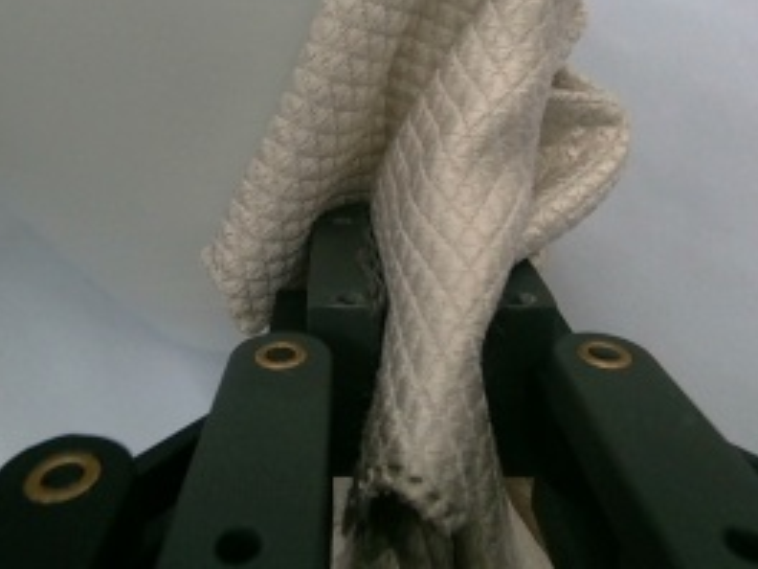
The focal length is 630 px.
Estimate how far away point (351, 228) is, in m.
0.094
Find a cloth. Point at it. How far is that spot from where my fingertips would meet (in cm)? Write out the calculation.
Where the fingertips would meet: pixel (404, 260), depth ≈ 11.2 cm
Cloth: pixel (449, 168), depth ≈ 8.1 cm
Ahead = object depth − fingertip depth = 8.1 − 11.2 = -3.1 cm
Right of the fingertips ≈ 0.3 cm
Down from the fingertips ≈ -1.4 cm
Distance = √(ahead² + right² + down²) = √((-3.1)² + 0.3² + (-1.4)²) = 3.4 cm
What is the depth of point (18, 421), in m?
0.146
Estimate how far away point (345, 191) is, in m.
0.094
